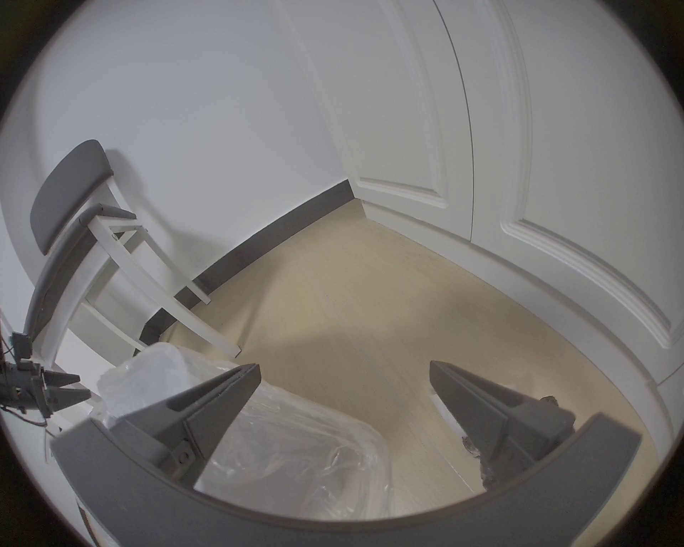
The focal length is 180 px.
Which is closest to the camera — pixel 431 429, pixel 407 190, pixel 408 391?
pixel 431 429

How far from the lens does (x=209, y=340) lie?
13.44 inches

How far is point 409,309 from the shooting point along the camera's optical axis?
0.336 meters

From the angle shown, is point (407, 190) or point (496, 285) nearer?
point (496, 285)

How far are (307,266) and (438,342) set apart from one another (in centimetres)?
40.7

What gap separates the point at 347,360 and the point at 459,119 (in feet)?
1.300

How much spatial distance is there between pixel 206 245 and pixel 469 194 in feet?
2.628

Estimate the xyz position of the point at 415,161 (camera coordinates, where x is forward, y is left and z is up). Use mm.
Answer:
(275, -125, 195)

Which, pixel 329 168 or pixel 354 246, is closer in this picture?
pixel 354 246

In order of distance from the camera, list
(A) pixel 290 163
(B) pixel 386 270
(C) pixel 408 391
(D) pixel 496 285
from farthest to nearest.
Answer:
(A) pixel 290 163, (B) pixel 386 270, (D) pixel 496 285, (C) pixel 408 391

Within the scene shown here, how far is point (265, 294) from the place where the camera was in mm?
533

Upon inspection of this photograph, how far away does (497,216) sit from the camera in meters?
0.202

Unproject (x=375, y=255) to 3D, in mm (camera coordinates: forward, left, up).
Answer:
(480, -85, 51)

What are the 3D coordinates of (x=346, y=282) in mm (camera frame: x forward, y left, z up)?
(448, -8, -18)

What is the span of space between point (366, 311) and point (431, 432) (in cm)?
24.0

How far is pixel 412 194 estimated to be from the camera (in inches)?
13.43

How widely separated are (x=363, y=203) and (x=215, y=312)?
640 mm

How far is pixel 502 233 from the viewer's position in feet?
0.680

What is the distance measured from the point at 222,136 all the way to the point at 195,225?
32.7cm

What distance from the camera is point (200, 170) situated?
0.475 meters

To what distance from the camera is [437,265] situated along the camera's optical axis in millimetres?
380

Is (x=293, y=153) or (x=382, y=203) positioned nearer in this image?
(x=382, y=203)

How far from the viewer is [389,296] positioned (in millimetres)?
373
